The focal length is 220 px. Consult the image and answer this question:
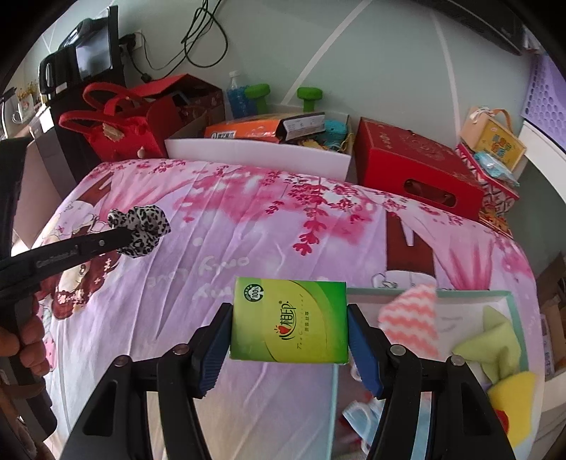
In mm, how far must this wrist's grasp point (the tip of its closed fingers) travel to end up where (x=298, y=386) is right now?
96

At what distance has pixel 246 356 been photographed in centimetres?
10.0

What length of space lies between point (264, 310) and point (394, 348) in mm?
67

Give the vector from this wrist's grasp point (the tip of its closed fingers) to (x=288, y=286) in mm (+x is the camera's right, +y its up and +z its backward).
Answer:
(0, 17, 11)

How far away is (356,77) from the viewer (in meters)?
0.448

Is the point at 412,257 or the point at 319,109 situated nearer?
the point at 412,257

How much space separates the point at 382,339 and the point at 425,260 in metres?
0.236

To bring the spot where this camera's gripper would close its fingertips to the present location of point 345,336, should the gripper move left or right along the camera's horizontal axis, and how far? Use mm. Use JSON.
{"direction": "right", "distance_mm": 30}

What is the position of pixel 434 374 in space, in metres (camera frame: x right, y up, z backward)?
(0.058, -0.049, -0.060)

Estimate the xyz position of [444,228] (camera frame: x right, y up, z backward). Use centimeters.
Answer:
(27.1, 3.7, -30.2)

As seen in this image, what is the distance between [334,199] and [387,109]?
17.28 inches

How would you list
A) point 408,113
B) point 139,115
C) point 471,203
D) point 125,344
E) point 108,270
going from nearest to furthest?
1. point 125,344
2. point 108,270
3. point 139,115
4. point 471,203
5. point 408,113

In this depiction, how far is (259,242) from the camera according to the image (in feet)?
0.883

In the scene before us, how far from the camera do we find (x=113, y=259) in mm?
235

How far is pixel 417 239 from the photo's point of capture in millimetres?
285

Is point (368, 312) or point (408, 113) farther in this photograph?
point (408, 113)

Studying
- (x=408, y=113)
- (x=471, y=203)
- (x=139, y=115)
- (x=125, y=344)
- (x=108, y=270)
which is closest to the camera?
(x=125, y=344)

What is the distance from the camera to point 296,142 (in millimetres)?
404

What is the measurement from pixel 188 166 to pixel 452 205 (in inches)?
23.31

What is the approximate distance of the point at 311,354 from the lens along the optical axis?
101 mm

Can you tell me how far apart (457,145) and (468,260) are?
499 mm

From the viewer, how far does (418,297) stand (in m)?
0.176

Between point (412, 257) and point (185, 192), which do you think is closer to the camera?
point (412, 257)

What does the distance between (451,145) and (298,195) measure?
1.988 ft

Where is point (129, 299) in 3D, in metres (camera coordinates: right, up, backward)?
(-0.186, -0.059, -0.204)

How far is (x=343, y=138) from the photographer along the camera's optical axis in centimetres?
50.9

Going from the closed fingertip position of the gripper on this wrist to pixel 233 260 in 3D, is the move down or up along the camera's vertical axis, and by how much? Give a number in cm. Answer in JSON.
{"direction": "up", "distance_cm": 2.4}
